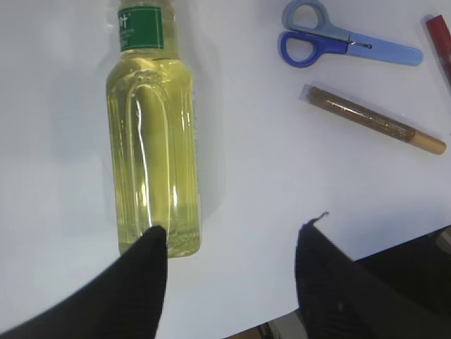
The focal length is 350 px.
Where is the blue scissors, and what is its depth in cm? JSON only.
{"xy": [328, 38], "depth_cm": 28.7}
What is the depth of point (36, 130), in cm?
28.6
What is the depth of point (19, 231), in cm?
29.5
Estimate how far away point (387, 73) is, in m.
0.301
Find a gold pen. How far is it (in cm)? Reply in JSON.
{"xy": [320, 98], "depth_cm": 29.0}
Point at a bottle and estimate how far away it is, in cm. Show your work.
Location: (149, 84)
Endpoints: (110, 130), (193, 126)
Span in the image = √((193 − 110)² + (130 − 126)²) = 83 px
Real span ≈ 5.8 cm
Distance from the camera = focal length × real span ÷ span in the image = 350 × 5.8 ÷ 83 = 24.5 cm
